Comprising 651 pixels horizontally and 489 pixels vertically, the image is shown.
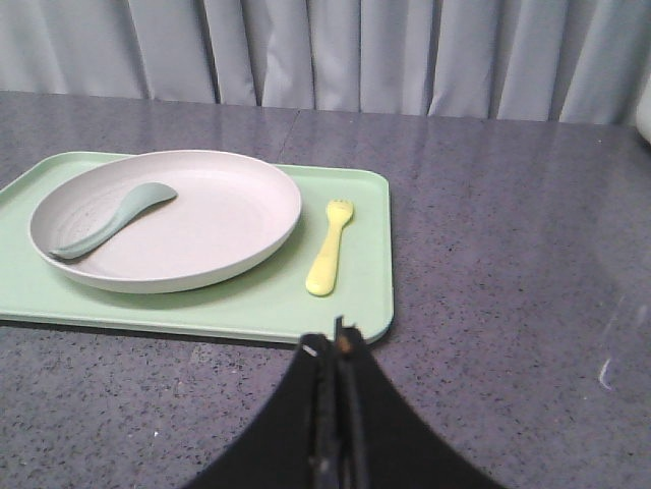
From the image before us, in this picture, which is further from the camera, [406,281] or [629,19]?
[629,19]

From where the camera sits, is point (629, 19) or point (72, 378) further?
point (629, 19)

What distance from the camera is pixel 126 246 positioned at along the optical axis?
0.43 meters

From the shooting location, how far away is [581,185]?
1.834ft

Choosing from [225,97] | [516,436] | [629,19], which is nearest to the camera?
[516,436]

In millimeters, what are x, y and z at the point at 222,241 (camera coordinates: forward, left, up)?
(439, 88, -8)

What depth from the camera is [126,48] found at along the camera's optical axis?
748 millimetres

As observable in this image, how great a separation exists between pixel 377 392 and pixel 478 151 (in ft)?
1.97

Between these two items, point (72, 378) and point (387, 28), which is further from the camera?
point (387, 28)

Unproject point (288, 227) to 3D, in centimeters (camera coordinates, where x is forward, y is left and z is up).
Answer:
(40.6, 2.8, 0.4)

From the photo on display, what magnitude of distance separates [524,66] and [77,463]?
693 millimetres

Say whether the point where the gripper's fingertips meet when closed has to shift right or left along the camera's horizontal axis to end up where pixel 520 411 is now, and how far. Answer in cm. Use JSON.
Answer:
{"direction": "right", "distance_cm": 11.5}

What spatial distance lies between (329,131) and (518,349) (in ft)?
1.39

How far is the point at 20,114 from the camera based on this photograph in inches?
28.13

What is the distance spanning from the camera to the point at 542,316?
0.37 m

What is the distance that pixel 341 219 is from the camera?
0.47 m

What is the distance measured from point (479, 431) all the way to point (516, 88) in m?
0.57

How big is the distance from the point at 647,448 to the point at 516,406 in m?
0.07

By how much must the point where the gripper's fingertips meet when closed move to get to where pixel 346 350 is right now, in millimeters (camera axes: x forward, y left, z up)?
(-16, -2, 8)

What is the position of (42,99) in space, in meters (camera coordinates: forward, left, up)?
(0.774, 0.429, 0.204)

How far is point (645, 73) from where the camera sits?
0.69m

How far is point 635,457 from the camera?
0.28m

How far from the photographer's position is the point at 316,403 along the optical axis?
0.08 meters

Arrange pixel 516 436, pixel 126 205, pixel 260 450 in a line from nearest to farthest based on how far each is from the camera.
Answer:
pixel 260 450, pixel 516 436, pixel 126 205

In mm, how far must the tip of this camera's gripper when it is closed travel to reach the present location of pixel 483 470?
197

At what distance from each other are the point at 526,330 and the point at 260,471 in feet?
1.10

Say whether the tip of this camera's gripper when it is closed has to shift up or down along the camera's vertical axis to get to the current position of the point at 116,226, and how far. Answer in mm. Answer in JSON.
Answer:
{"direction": "up", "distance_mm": 37}
